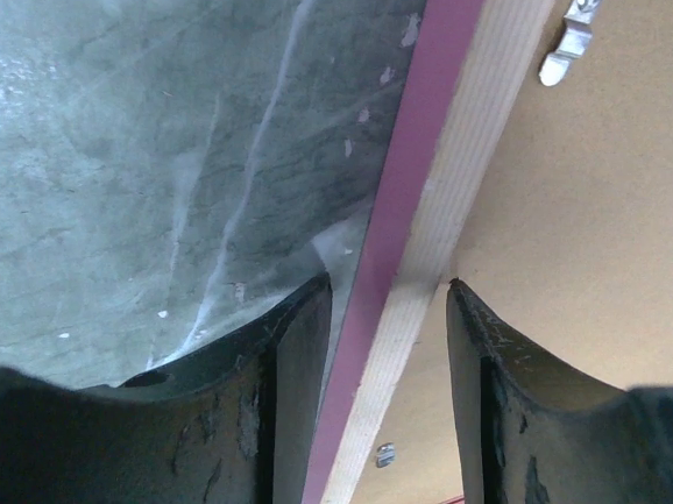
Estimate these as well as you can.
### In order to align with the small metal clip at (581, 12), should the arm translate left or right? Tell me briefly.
Right, judging by the image.

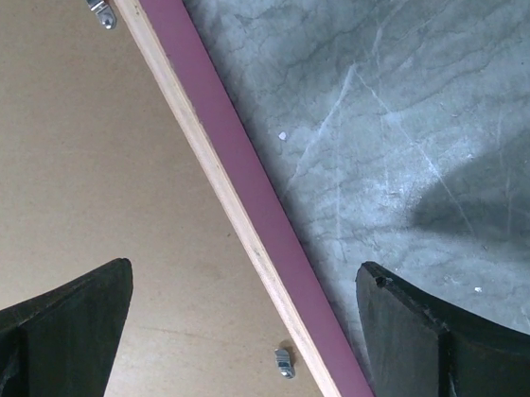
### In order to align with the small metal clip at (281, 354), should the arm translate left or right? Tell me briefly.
Right, judging by the image.

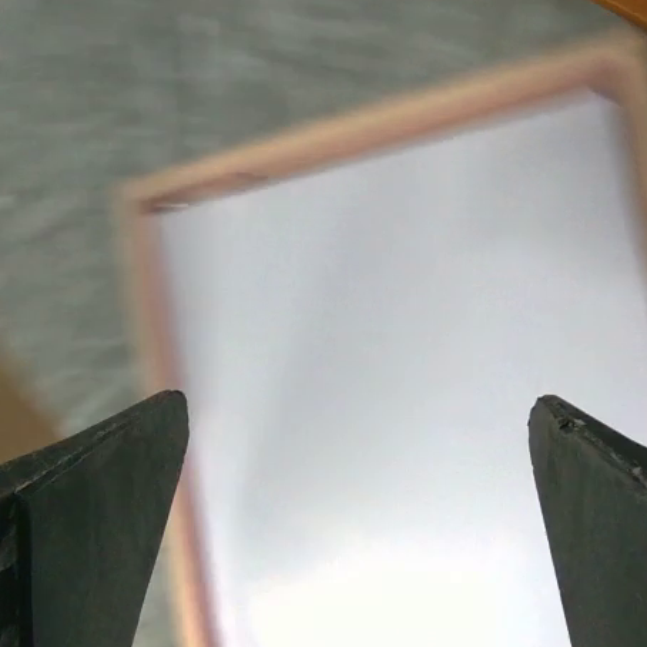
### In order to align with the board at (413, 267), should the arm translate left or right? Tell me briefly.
Right, judging by the image.

